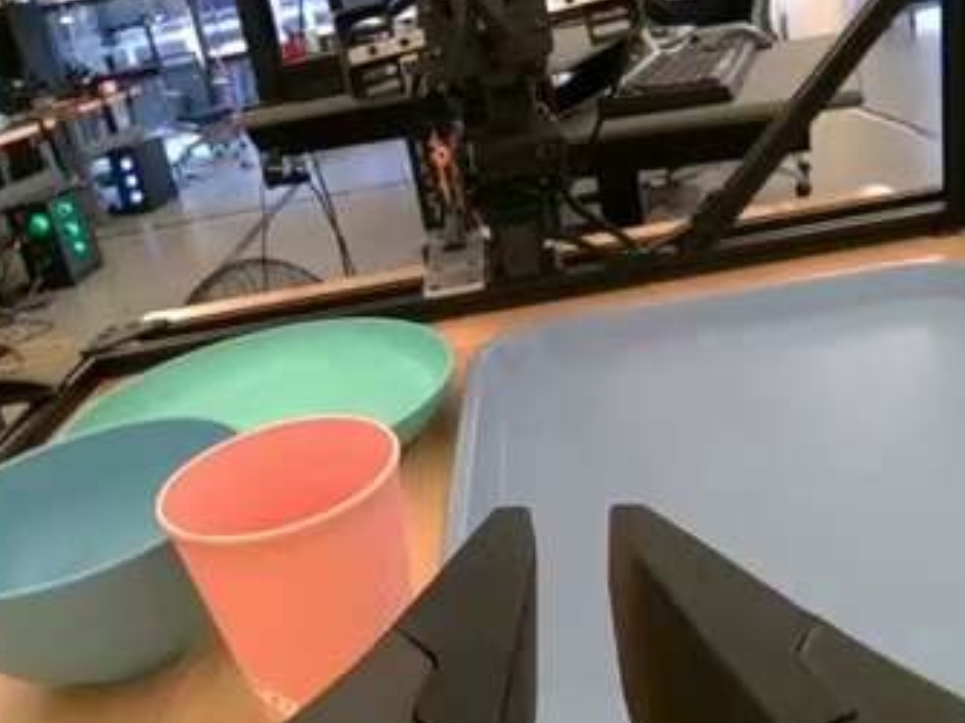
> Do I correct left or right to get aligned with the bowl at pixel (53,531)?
Easy: left.
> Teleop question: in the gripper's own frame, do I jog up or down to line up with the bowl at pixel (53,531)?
Move the gripper down.
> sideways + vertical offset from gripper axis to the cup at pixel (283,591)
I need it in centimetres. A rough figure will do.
Go 7 centimetres left and 11 centimetres down.
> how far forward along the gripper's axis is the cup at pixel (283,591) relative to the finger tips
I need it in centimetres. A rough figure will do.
15 centimetres ahead.
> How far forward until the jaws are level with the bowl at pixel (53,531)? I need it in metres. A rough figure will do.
About 0.30 metres.
